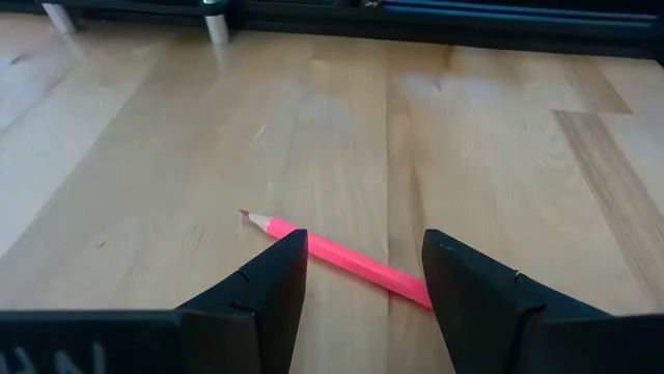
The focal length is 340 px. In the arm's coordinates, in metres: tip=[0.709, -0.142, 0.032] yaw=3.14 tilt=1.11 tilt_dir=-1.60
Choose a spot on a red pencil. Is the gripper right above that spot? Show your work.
Red pencil: pixel (399, 282)
Going straight down, the gripper lands at: (361, 271)
Offset right in the picture: about 0.014 m
Offset up in the picture: about -0.003 m
Picture right, in the arm's axes = (cos(yaw), sin(yaw)) = (cos(3.14), sin(3.14)) = (-1.000, 0.002)
Picture up, in the arm's axes = (-sin(yaw), cos(yaw)) = (-0.002, -1.000)
Move = offset right * picture right + offset up * picture up = 0.014 * (-1.000, 0.002) + (-0.003) * (-0.002, -1.000) = (-0.014, 0.003) m
New position = tip + move = (0.709, -0.142) + (-0.014, 0.003) = (0.695, -0.139) m
Distance to move = sqrt((-0.014)^2 + 0.003^2) = 0.014 m
Lined up (within 0.02 m)? 0.014 < 0.02, so yes
